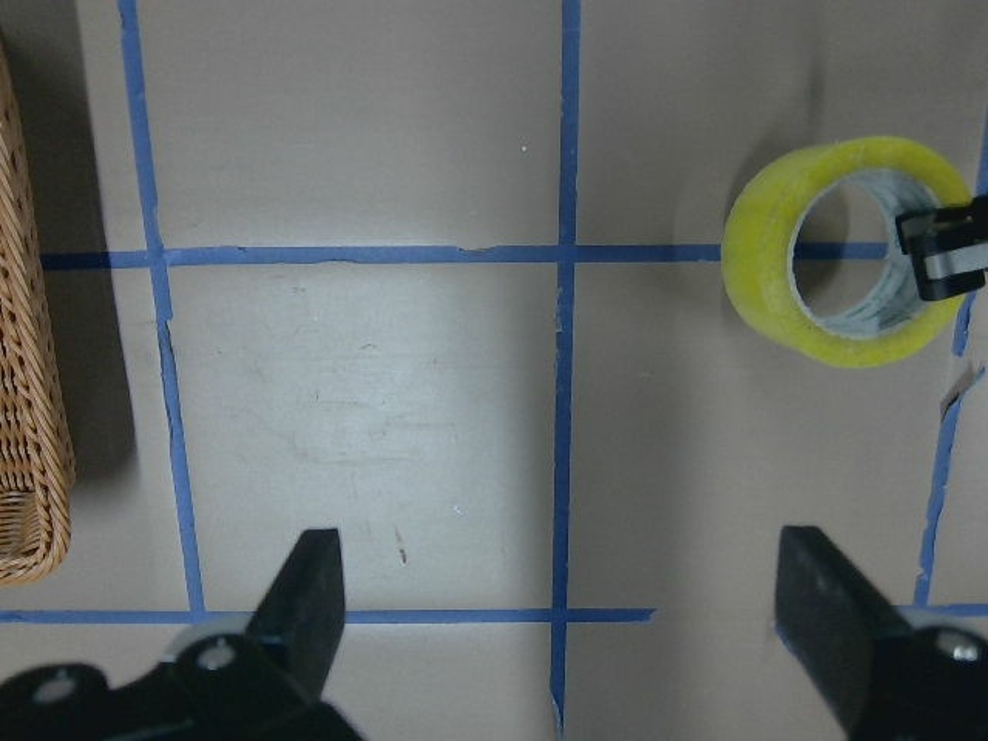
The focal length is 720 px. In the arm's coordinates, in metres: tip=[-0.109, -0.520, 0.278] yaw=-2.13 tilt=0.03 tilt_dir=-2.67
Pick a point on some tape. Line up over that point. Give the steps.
Tape: at (889, 324)
Where the gripper would land: (525, 329)
Gap right in the picture: about 0.188 m
Gap up in the picture: about 0.008 m
Picture right, in the arm's axes = (cos(yaw), sin(yaw)) = (cos(-2.13), sin(-2.13)) = (-0.531, -0.848)
Picture up, in the arm's axes = (-sin(yaw), cos(yaw)) = (0.848, -0.531)
Move = gap right * picture right + gap up * picture up = 0.188 * (-0.531, -0.848) + 0.008 * (0.848, -0.531) = (-0.093, -0.164) m
Target = tip + move = (-0.109, -0.520) + (-0.093, -0.164) = (-0.202, -0.684) m
Distance to move = sqrt((-0.093)^2 + (-0.164)^2) = 0.189 m
Lined up already (within 0.02 m)? 0.189 >= 0.02, so no
